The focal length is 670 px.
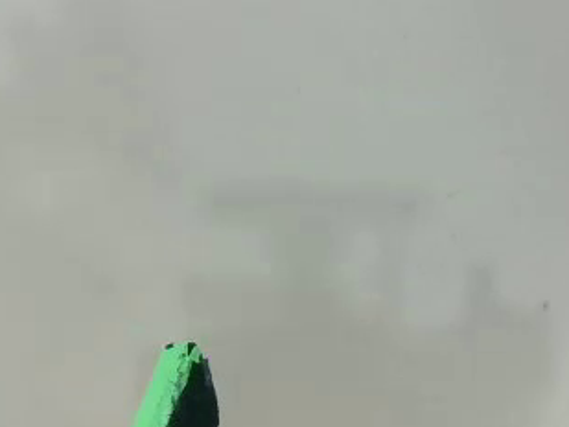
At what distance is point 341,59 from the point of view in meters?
0.253

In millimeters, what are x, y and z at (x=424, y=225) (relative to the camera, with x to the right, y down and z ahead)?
(53, 5, 249)

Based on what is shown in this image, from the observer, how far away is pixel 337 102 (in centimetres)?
25.2

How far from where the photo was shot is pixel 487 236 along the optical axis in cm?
24.8

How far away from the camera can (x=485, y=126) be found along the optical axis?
251 millimetres

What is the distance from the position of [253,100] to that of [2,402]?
6.16 inches

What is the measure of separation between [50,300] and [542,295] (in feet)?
0.628

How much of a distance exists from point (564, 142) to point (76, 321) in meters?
0.204

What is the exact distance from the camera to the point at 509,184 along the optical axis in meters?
0.250

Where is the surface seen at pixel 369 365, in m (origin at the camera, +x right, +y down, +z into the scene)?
(0.031, 0.057, 0.246)

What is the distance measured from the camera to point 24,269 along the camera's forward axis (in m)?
0.249

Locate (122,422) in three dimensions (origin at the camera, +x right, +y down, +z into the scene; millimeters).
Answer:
(-63, 81, 246)

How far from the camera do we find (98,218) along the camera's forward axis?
0.250 meters

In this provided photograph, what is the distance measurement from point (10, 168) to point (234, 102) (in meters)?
0.094

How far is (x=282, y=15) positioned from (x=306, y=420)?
0.156m

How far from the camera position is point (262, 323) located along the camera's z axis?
0.812 feet

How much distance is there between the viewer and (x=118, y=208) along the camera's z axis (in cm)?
25.0

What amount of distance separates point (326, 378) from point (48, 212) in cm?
12.4
